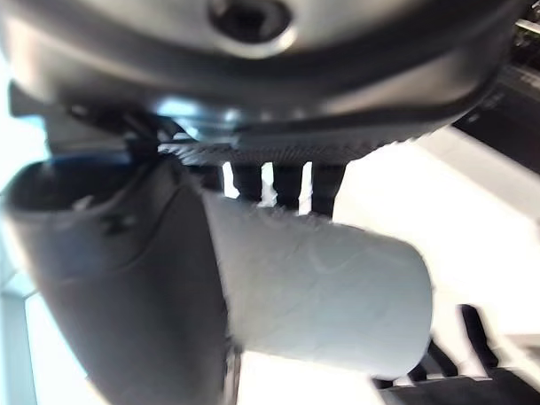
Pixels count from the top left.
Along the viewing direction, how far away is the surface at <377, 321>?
0.087 metres.
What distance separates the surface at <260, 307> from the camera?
0.082 metres.
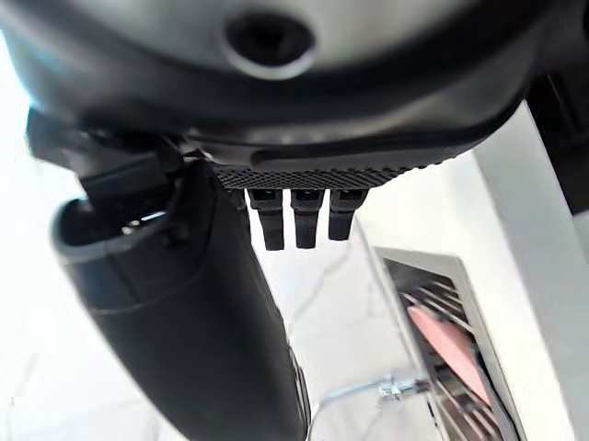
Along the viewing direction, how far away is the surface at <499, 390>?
0.210 metres.
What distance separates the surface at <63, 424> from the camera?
0.562 metres.
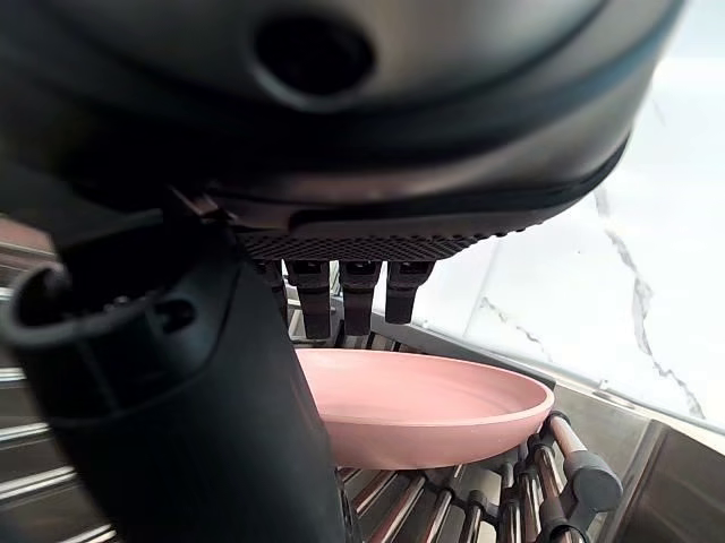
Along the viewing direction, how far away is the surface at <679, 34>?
0.369 metres.
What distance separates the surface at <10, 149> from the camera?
0.043 metres.
